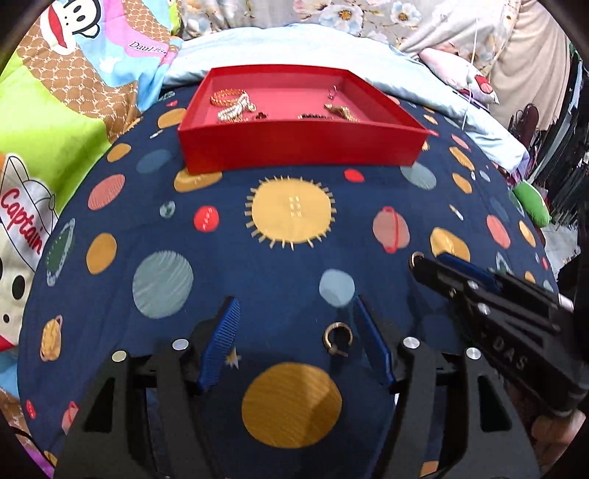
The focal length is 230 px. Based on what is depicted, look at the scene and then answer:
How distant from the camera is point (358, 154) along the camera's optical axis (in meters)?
0.205

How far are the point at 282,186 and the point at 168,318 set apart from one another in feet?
0.435

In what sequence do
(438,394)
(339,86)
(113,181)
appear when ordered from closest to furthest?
1. (438,394)
2. (113,181)
3. (339,86)

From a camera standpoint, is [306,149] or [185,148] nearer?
[185,148]

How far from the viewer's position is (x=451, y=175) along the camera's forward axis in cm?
24.1

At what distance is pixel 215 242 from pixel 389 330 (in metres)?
0.123

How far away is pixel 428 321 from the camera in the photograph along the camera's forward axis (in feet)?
0.437

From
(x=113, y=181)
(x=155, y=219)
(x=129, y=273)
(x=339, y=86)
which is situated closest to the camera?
(x=129, y=273)

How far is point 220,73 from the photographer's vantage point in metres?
0.285

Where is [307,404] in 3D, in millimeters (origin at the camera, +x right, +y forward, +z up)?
(7, 100, -90)

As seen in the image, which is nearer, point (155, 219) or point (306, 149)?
point (155, 219)

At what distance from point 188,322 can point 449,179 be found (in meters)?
0.313

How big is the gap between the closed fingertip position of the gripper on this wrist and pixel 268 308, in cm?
1.6

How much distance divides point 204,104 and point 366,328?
0.991 ft

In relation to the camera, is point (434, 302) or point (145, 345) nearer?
point (145, 345)

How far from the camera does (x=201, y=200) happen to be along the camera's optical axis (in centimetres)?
17.1

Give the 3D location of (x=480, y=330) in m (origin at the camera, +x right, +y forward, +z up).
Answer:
(0.078, 0.065, -0.038)

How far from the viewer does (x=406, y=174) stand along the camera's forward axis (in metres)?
0.223

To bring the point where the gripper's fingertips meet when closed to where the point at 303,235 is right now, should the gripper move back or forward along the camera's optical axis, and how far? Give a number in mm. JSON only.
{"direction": "forward", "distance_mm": 32}

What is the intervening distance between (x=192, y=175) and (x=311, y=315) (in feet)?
0.519

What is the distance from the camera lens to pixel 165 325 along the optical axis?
115 mm

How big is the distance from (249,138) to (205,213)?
0.070 m

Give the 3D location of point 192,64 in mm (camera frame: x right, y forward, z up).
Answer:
(-215, 335, 370)

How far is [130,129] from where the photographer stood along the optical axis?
0.793 feet

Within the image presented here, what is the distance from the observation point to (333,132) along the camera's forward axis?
178 millimetres

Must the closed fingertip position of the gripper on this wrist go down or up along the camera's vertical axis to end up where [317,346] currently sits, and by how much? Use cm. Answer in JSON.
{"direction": "down", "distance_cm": 2.7}

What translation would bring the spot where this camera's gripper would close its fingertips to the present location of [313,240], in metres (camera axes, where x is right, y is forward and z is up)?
(0.013, 0.031, 0.034)
